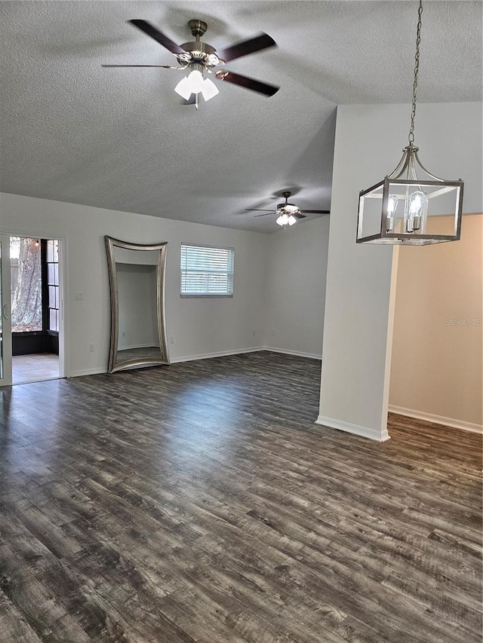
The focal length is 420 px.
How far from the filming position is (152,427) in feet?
13.5

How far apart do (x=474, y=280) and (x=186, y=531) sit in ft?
11.9

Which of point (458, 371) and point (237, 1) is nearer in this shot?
point (237, 1)

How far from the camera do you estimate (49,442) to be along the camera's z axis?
12.0 feet

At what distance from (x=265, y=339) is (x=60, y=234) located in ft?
16.0

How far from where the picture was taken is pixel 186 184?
5.68 meters

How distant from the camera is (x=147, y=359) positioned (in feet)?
22.4

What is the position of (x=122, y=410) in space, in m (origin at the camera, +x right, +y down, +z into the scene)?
(-1.31, 0.98, 4.62)

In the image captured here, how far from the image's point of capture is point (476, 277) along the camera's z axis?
4238 millimetres

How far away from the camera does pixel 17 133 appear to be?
3.96m

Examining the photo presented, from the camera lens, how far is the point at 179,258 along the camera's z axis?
7336 mm

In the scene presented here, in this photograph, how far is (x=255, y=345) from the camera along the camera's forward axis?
9062 millimetres

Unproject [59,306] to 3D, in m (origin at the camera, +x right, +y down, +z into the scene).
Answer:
(-2.58, -0.21, 5.96)

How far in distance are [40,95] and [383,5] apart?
2.64 m

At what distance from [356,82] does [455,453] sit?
3.30m

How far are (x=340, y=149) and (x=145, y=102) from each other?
186 cm

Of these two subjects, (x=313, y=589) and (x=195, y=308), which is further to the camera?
(x=195, y=308)

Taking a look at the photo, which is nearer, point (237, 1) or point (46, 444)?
point (237, 1)

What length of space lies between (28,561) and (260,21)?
136 inches

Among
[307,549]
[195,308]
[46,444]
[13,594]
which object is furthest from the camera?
[195,308]

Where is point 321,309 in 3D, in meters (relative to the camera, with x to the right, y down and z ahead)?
(1.56, -0.24, 8.22)

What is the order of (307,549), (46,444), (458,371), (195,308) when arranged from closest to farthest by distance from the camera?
(307,549) < (46,444) < (458,371) < (195,308)

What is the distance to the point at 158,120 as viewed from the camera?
156 inches
